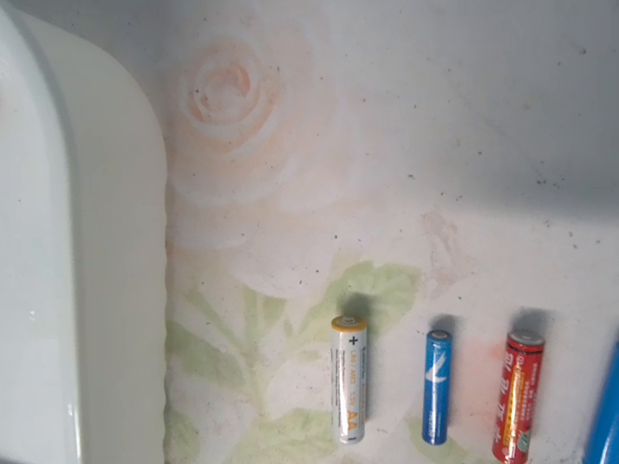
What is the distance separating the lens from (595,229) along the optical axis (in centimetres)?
14.4

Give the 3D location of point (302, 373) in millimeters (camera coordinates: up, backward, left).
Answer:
(-58, -184, 2)

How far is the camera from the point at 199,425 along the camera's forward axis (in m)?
0.203

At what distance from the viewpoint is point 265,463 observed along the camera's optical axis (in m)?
0.197

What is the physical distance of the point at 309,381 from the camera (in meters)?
0.184

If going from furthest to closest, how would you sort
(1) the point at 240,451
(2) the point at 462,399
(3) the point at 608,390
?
(1) the point at 240,451 > (2) the point at 462,399 > (3) the point at 608,390

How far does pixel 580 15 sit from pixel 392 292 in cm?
10.9

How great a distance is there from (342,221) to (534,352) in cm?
8.4

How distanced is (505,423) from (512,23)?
133 mm

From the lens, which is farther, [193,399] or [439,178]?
[193,399]

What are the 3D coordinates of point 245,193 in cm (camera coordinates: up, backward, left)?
(1.4, -17.7, 2.5)

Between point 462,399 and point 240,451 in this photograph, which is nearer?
point 462,399

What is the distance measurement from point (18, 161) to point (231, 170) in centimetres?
9.8

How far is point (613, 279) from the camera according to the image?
14.5cm

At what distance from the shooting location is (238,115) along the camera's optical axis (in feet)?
0.568

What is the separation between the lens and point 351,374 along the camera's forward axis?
165mm

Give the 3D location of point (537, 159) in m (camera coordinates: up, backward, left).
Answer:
(0.024, -0.146, -0.081)

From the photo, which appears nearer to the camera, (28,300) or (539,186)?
(539,186)

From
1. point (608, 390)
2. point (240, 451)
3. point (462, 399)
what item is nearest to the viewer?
point (608, 390)

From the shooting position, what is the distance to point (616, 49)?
13.5cm

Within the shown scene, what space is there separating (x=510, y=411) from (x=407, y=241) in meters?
0.071

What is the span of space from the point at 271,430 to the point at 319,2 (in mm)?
166

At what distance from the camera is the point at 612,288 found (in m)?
0.145
